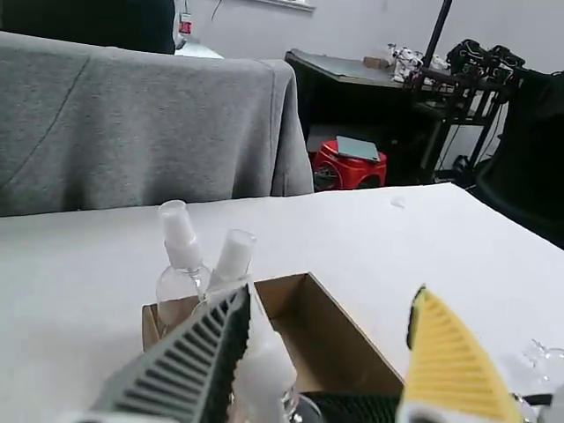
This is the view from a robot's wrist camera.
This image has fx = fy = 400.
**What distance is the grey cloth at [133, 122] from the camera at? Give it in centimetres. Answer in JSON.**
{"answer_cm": 45.7}

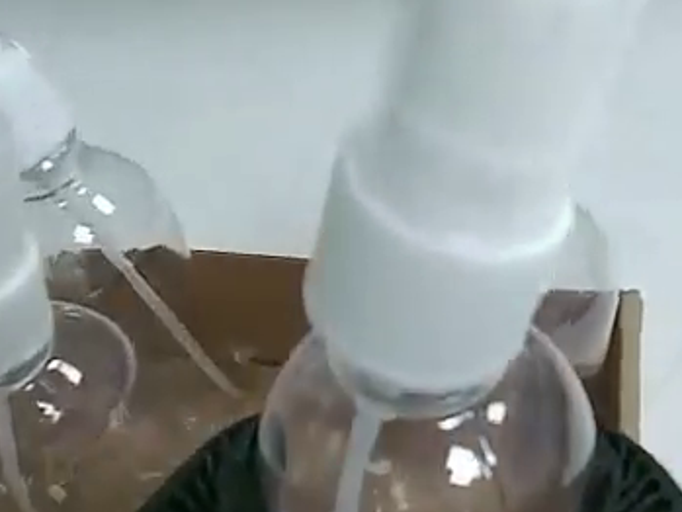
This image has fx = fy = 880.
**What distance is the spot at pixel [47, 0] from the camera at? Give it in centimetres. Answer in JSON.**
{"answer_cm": 42.6}

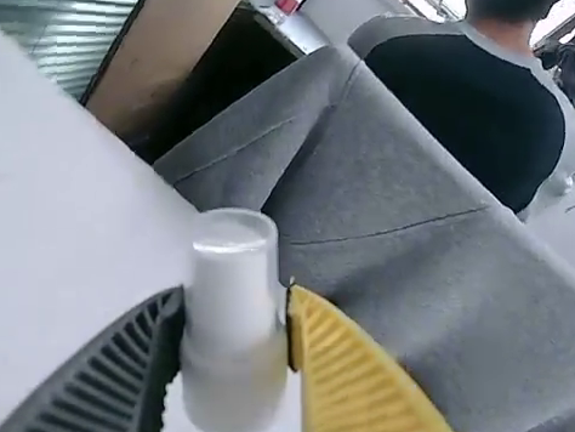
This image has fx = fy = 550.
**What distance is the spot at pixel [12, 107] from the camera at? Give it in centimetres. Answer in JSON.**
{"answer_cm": 40.3}

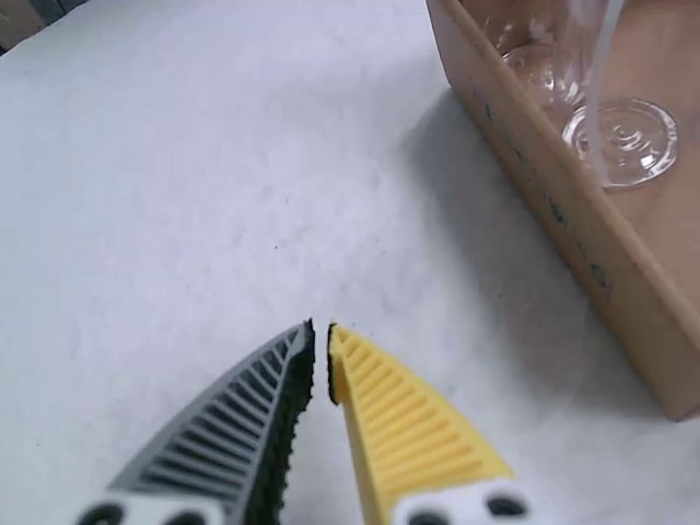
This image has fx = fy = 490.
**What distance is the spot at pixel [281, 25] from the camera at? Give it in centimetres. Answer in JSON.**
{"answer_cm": 27.7}

